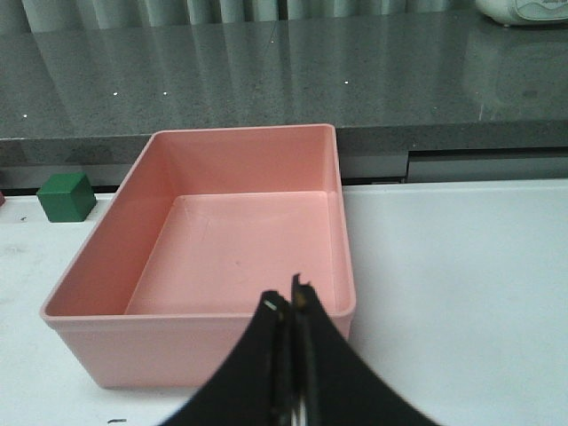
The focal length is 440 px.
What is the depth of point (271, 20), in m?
1.116
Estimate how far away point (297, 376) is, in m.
0.095
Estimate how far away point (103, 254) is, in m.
0.424
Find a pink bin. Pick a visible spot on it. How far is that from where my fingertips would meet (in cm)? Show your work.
Where the fingertips would meet: pixel (292, 322), depth ≈ 11.7 cm
Pink bin: pixel (200, 355), depth ≈ 35.2 cm
Forward = object depth - fingertip depth = 35.2 - 11.7 = 23.5 cm
Right of the fingertips ≈ -6.8 cm
Down from the fingertips ≈ 9.0 cm
Straight-line distance = √(forward² + right² + down²) = √(23.5² + (-6.8)² + 9.0²) = 26.1 cm
